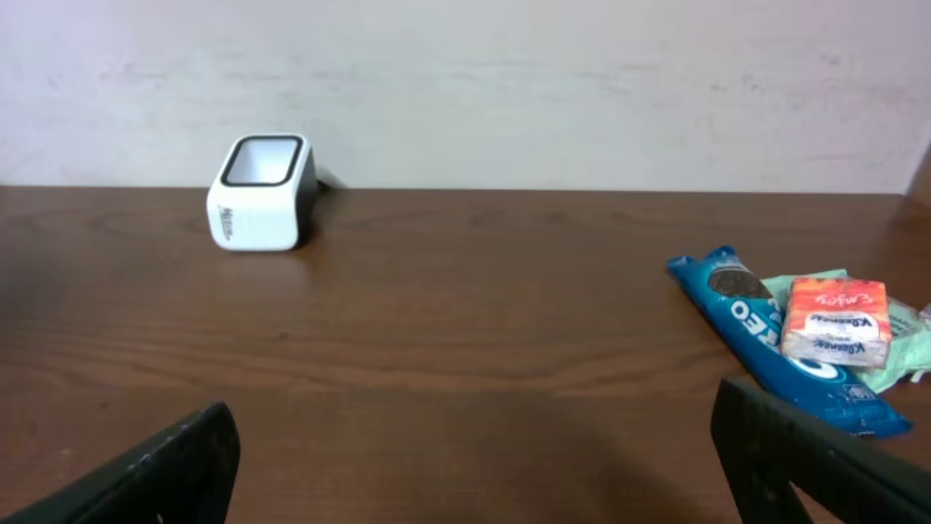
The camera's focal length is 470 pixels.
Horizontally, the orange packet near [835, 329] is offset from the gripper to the right.
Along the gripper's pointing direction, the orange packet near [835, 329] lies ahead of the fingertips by 18.1 cm.
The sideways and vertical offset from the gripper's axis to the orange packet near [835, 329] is 23.6 cm to the right and 9.2 cm down.
